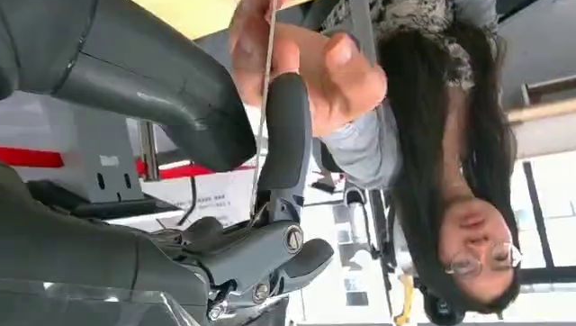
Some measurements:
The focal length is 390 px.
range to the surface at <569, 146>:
233.2 centimetres
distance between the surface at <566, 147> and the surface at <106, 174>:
244.5 centimetres
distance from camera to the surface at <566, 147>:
233.7 centimetres
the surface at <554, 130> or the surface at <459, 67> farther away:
the surface at <554, 130>
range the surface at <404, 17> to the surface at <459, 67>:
15.6 centimetres
